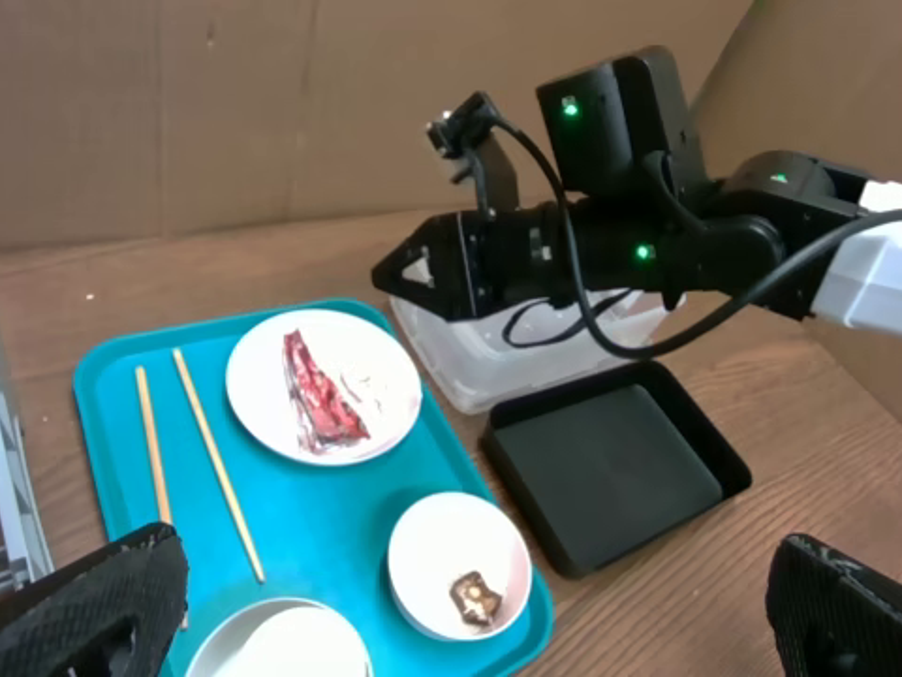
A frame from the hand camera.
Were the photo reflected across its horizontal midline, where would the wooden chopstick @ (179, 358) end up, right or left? left
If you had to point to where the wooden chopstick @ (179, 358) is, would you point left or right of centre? left
